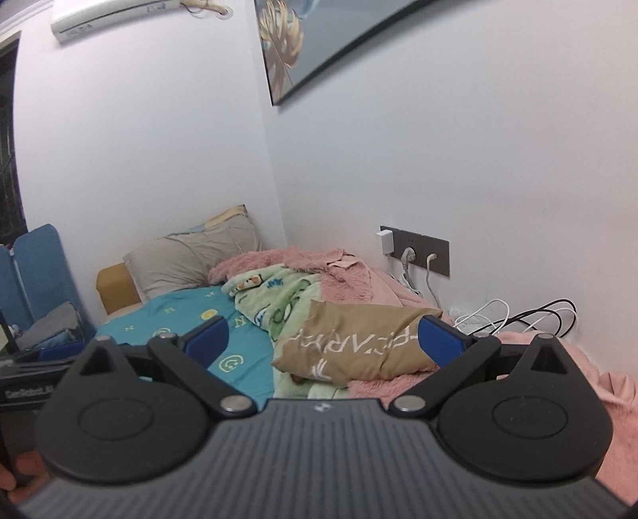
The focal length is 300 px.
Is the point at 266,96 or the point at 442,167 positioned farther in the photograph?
the point at 266,96

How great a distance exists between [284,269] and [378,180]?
1.431 feet

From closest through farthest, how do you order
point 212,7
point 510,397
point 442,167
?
point 510,397 < point 442,167 < point 212,7

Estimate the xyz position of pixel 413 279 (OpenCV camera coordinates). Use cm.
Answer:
(24.1, 8.0, 77.7)

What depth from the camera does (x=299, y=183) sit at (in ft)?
4.161

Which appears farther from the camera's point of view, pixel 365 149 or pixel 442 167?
pixel 365 149

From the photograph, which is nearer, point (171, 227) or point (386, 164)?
point (386, 164)

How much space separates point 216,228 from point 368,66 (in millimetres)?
1044

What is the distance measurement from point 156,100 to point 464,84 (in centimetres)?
146.5

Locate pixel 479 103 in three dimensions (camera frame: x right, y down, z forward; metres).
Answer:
(0.292, -0.276, 0.456)

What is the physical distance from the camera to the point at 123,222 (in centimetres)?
131.2

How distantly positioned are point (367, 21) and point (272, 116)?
2.763ft

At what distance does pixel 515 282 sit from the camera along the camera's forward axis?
493 mm

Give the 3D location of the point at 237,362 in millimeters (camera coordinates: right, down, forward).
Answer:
(-235, 303, 741)

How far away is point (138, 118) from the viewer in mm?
1228

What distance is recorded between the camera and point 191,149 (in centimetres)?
137.5

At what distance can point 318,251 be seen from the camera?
129.6 cm

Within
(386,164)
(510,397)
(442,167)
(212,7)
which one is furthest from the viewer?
(212,7)

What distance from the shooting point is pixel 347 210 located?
0.993 metres

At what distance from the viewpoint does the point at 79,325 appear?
1.108 meters

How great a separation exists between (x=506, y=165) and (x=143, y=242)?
5.205ft

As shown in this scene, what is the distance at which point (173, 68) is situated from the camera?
1.228 m

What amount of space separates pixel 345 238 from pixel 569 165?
78.6cm
